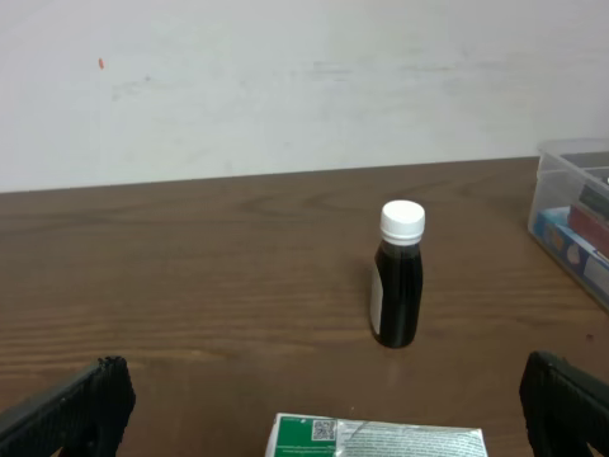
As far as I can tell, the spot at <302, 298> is 14.8 inches from the camera.
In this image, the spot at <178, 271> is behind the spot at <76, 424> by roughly 13.5 inches.
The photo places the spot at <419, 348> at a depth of 12.6 inches.
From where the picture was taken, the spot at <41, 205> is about 22.1 inches away.
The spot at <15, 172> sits 23.0 inches from the camera.
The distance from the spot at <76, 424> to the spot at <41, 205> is 22.8 inches.
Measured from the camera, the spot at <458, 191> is 21.6 inches away.
